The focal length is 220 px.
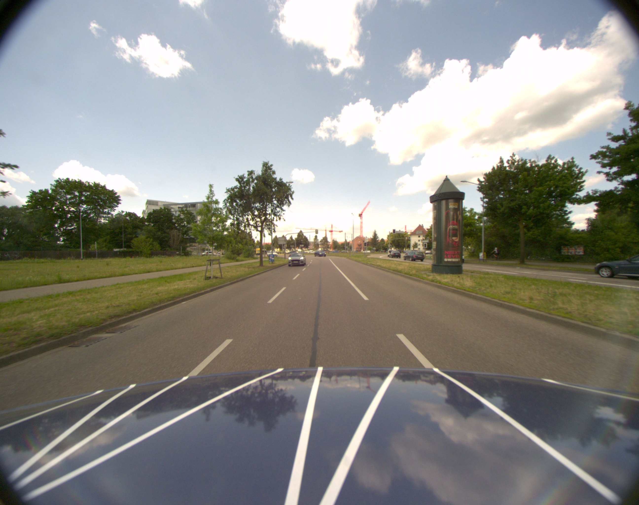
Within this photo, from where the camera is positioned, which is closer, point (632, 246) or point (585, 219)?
point (632, 246)

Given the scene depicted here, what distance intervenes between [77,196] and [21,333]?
71.6 meters

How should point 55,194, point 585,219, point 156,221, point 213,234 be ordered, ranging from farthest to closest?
point 156,221 > point 55,194 > point 585,219 > point 213,234

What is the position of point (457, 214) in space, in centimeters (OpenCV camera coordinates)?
(713, -209, 1174)

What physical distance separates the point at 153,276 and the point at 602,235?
37.2 metres

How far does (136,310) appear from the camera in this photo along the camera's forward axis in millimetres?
6274

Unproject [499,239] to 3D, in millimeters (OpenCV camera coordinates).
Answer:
(27853, -2414, 34903)

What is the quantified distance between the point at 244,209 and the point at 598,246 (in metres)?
32.6

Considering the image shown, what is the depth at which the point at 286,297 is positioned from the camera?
332 inches

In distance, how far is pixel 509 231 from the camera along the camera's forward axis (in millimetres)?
25758

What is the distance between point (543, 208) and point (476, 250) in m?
21.6

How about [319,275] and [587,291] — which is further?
[319,275]

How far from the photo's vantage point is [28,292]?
30.4ft

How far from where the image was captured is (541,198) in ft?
64.5

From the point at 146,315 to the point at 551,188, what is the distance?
28.8 meters

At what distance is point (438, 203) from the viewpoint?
39.5 ft

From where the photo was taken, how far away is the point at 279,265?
24994mm

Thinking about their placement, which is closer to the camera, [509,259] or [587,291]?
[587,291]

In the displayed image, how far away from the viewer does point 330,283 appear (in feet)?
37.4

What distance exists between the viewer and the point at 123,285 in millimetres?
10884

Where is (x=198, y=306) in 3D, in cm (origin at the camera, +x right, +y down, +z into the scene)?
(-404, 169, 743)

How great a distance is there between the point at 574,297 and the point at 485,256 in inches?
983

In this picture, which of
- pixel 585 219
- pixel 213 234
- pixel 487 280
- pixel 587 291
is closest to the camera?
pixel 587 291
